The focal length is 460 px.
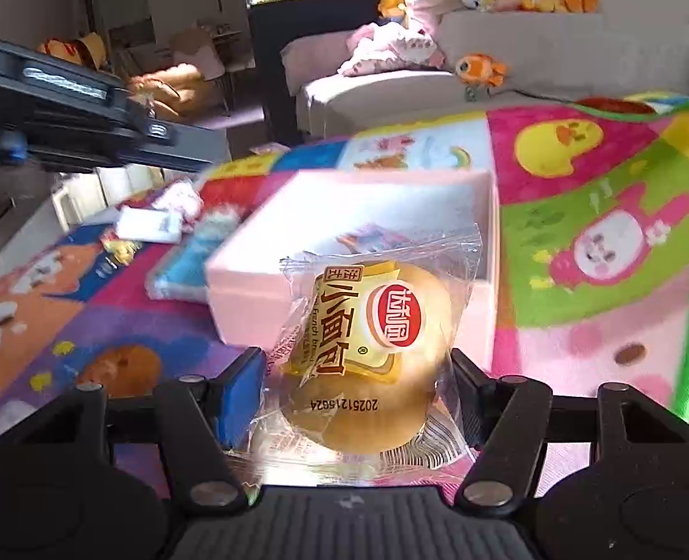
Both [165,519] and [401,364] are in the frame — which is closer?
[165,519]

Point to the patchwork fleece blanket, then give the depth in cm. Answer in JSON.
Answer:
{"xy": [594, 260], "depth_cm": 33.9}

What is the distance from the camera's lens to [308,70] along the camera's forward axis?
212.0 centimetres

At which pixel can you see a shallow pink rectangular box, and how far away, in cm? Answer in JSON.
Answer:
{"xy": [250, 305], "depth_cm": 31.1}

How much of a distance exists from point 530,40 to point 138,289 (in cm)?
142.3

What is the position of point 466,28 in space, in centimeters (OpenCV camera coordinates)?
(49.4, -100.6, 163.2)

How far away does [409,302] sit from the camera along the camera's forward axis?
0.12 meters

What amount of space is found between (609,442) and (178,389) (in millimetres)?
80

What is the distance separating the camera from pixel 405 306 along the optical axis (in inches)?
4.83

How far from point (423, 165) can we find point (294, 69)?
6.061 ft

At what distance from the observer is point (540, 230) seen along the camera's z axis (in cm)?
41.4

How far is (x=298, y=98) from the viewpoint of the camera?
2128mm

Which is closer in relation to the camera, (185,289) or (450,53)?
(185,289)

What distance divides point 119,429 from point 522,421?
76 mm

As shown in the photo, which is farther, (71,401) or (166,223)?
(166,223)

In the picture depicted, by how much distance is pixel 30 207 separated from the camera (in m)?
2.51

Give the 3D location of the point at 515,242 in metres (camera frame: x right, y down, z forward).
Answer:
(0.159, -0.034, 0.412)

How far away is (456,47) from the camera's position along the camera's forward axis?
67.90 inches

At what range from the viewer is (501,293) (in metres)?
0.36
